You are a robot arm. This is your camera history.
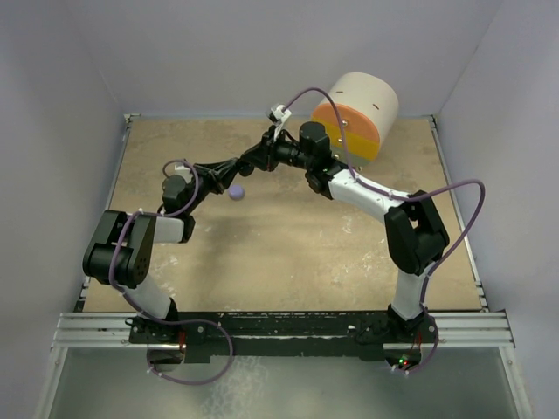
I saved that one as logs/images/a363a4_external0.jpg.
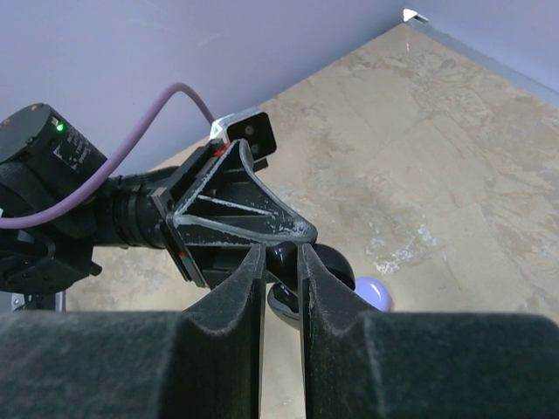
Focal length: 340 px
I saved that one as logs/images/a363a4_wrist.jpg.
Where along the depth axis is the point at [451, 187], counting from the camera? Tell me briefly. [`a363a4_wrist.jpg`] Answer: About 40.0 cm from the camera.
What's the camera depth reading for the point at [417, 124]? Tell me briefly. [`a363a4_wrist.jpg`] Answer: 46.9 cm.
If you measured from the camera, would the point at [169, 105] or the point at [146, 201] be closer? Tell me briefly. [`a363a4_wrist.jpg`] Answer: The point at [146, 201] is closer to the camera.
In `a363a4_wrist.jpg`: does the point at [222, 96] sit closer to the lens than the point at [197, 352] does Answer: no
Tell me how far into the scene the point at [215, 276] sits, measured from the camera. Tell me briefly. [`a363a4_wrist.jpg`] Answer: It's 22.0 cm away.
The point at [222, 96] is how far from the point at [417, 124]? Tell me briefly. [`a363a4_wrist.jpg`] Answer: Straight line: 34.1 cm.
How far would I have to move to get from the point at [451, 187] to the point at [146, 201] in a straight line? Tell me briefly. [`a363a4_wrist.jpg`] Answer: Best guess: 33.5 cm.
